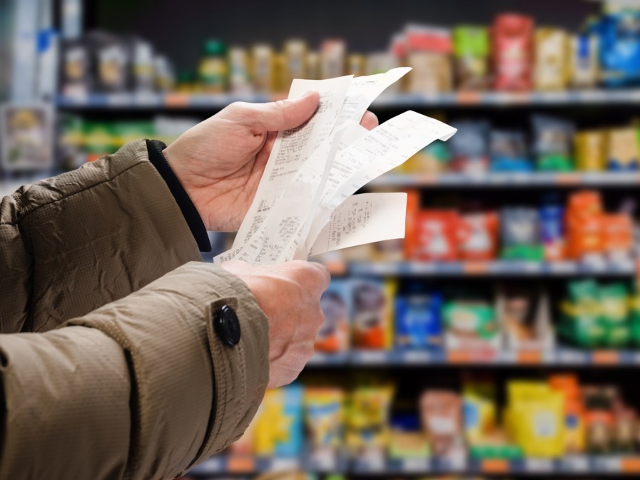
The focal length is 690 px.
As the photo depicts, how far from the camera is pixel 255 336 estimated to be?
690mm

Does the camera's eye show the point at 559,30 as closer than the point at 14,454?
No

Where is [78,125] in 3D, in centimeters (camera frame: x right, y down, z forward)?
(-99, -47, 279)

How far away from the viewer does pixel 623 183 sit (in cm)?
268

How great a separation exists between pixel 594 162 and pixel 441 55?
74cm

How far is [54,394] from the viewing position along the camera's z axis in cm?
56

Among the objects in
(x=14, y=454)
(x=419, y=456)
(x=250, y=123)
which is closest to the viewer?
(x=14, y=454)

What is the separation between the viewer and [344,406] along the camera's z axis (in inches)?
109

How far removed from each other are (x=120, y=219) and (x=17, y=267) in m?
0.16

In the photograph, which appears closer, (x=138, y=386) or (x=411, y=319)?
(x=138, y=386)

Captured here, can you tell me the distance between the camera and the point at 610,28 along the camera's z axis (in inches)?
106

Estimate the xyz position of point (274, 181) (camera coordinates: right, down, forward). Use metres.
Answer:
(-0.07, -0.09, 1.05)

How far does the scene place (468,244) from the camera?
2.74 meters

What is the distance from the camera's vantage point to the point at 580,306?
2703mm

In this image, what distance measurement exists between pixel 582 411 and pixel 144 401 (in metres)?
2.48

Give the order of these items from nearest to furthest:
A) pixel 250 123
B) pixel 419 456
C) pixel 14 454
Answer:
pixel 14 454
pixel 250 123
pixel 419 456

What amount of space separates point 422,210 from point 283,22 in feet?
3.73

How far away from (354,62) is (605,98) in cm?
97

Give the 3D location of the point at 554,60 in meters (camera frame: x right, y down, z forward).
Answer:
(0.91, -0.70, 2.68)

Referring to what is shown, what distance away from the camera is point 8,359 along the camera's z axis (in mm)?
572

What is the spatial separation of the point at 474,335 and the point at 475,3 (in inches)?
59.9

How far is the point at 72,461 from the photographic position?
570 mm

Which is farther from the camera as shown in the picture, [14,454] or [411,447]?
[411,447]
